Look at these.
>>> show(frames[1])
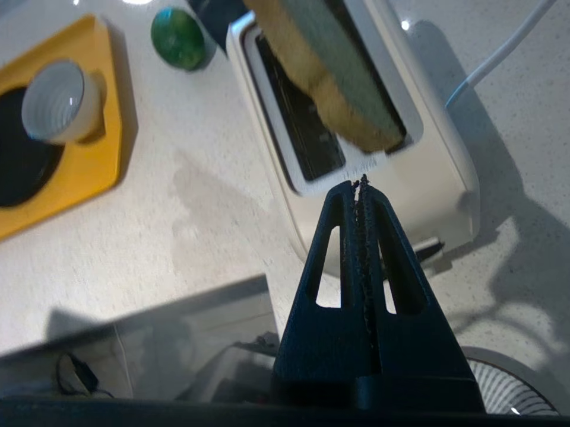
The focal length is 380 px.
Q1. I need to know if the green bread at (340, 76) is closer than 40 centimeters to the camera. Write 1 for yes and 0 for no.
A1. 1

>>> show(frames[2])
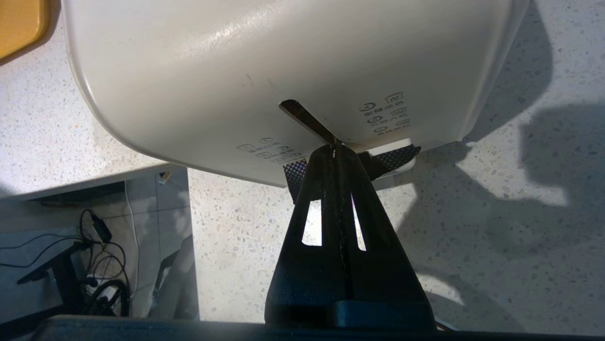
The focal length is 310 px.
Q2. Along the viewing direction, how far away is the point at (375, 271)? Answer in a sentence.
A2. From where the picture was taken, the point at (375, 271) is about 7.6 centimeters away.

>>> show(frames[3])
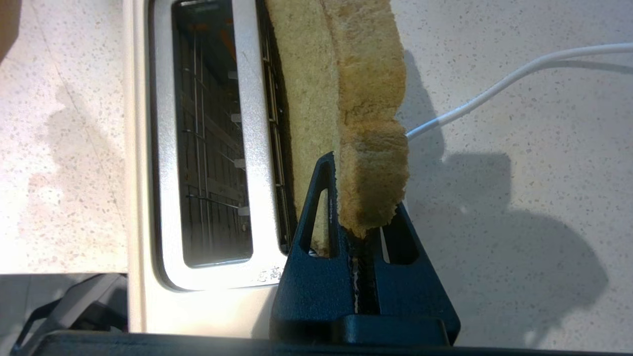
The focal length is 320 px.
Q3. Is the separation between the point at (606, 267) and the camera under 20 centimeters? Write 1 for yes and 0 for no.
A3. 0

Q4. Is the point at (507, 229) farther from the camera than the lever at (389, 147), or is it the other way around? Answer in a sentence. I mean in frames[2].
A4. Comparing the point at (507, 229) with the lever at (389, 147), the object at greater depth is the point at (507, 229).

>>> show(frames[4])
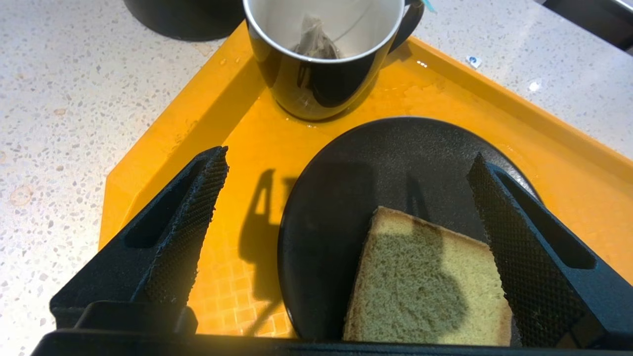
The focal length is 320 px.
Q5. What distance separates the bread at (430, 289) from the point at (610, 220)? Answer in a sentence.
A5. The straight-line distance between the bread at (430, 289) and the point at (610, 220) is 19.3 centimeters.

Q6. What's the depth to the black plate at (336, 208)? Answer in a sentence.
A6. The estimated depth of the black plate at (336, 208) from the camera is 23.7 centimeters.

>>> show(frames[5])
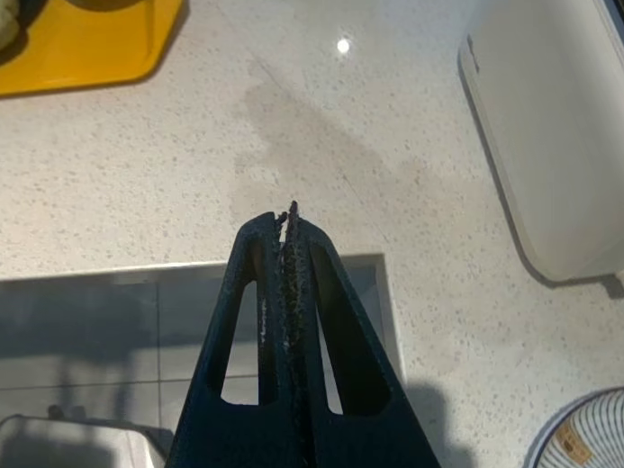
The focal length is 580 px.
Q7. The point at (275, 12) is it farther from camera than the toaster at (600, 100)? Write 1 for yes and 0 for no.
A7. 1

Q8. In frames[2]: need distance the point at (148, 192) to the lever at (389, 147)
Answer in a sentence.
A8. As the crow flies, the point at (148, 192) to the lever at (389, 147) is 151.3 centimeters.

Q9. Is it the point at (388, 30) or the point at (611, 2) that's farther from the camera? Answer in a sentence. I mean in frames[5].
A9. As for the point at (388, 30) and the point at (611, 2), the farther away is the point at (388, 30).

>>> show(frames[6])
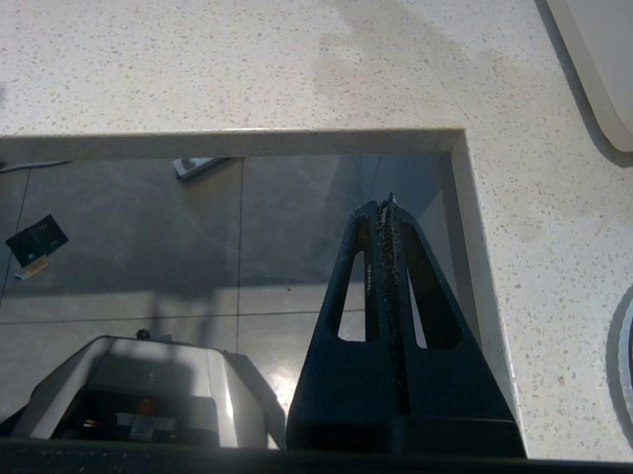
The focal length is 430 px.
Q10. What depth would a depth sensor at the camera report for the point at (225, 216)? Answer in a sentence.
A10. The point at (225, 216) sits 124.8 centimeters from the camera.

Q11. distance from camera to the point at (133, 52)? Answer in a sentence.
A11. The point at (133, 52) lies at roughly 36.2 centimeters from the camera.

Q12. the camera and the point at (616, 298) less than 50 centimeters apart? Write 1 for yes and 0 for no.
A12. 1

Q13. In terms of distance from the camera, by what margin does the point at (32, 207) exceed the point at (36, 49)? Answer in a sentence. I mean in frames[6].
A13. The additional distance from the camera to the point at (32, 207), beyond the point at (36, 49), is 89.7 centimeters.

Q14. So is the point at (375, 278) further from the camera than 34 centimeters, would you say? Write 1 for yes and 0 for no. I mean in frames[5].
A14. 1

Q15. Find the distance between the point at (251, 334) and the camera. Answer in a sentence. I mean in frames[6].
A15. The point at (251, 334) lies at roughly 112.7 centimeters from the camera.

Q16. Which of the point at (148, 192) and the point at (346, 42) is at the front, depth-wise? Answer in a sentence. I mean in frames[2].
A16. Weighing the point at (148, 192) against the point at (346, 42) for camera distance, the nearer is the point at (346, 42).

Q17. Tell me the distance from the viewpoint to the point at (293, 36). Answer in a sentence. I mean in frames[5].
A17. The point at (293, 36) appears at a camera distance of 55.1 centimeters.

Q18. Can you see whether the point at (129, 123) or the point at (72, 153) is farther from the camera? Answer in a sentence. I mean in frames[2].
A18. Seen from the camera, of the point at (129, 123) and the point at (72, 153) the further one is the point at (72, 153).

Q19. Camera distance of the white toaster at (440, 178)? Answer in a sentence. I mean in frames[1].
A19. The white toaster at (440, 178) sits 22.1 centimeters from the camera.

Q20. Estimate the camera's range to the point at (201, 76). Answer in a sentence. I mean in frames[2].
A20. The range from the camera to the point at (201, 76) is 7.9 centimeters.

